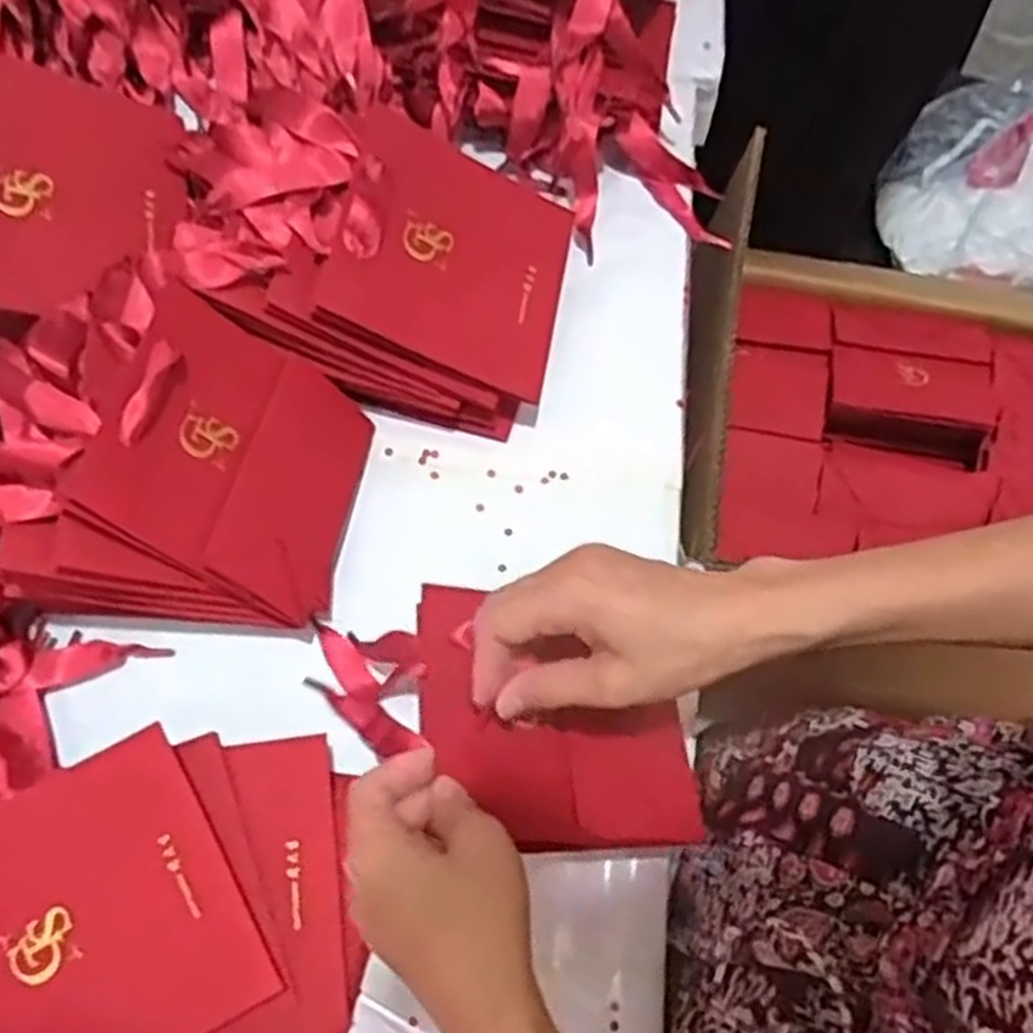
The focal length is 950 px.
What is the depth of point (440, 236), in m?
0.544
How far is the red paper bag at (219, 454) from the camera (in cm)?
51.3
